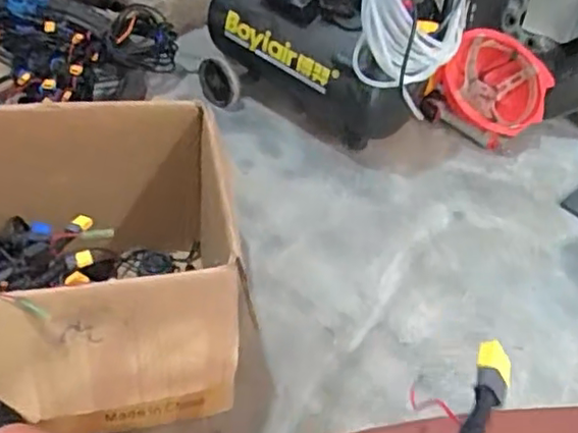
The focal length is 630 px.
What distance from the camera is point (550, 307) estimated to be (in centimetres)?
107.0

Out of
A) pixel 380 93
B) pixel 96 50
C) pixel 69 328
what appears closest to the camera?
pixel 69 328

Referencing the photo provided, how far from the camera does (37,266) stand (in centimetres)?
65.2

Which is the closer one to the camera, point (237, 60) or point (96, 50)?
point (96, 50)

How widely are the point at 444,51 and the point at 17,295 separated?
821 millimetres

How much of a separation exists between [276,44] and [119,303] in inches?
28.02

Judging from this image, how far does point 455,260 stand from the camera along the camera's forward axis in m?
1.123

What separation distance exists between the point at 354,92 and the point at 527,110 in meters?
0.430

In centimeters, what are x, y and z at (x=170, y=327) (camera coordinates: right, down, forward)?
(-12.2, 11.5, 67.4)

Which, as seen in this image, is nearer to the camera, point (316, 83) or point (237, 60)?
point (316, 83)

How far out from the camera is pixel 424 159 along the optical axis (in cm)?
131.9

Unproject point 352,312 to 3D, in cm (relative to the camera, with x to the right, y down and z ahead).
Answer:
(10.2, 15.3, 101.7)

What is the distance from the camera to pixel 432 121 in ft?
4.590

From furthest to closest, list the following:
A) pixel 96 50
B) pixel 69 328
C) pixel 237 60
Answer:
pixel 237 60 → pixel 96 50 → pixel 69 328

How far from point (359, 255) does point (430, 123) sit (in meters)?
0.432

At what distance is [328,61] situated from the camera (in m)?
1.174

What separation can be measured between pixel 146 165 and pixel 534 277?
67.9 cm

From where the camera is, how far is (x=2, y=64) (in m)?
1.215

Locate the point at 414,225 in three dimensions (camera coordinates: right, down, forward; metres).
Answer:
(0.236, 0.017, 1.181)

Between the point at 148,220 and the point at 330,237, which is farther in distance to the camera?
the point at 330,237

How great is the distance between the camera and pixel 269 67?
50.44 inches

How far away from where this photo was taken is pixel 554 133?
1397 millimetres

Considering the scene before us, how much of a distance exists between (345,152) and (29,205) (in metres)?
0.620
